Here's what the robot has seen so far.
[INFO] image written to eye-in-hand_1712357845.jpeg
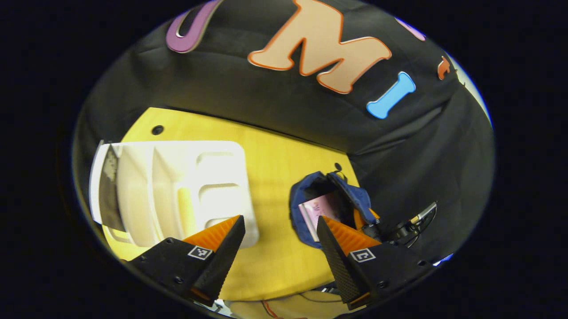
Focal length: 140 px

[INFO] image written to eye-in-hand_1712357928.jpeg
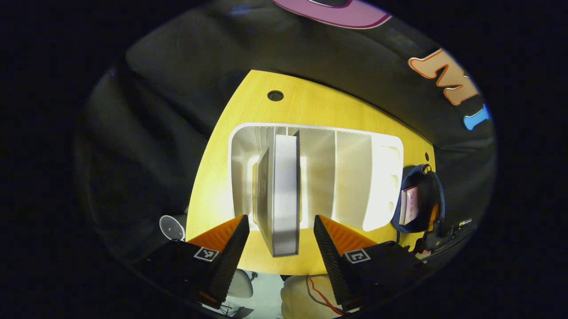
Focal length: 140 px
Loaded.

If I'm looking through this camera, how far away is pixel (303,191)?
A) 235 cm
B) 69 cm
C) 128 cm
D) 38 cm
D

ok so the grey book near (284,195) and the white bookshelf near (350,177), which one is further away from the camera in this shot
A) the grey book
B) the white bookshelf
B

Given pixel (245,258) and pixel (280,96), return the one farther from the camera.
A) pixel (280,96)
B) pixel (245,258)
A

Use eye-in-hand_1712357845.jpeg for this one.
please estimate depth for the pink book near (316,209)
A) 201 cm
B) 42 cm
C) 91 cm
B

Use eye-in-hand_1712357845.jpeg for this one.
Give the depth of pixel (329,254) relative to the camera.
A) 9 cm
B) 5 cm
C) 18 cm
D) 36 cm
A

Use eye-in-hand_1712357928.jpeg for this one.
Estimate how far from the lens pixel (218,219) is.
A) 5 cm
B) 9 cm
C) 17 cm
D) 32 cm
D

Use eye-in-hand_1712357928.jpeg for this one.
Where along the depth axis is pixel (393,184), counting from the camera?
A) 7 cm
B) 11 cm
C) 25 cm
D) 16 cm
C

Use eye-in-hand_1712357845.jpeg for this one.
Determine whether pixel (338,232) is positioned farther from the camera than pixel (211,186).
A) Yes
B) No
B

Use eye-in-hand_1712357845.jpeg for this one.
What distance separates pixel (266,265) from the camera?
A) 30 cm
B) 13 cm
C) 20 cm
A

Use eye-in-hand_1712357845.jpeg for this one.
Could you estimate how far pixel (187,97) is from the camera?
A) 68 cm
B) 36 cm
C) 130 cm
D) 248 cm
B

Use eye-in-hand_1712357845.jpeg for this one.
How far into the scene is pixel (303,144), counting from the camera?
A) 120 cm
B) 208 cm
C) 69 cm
C

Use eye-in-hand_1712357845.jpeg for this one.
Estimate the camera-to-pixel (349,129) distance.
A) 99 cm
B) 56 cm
B

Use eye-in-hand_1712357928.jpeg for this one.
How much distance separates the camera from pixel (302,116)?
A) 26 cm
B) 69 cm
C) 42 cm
C

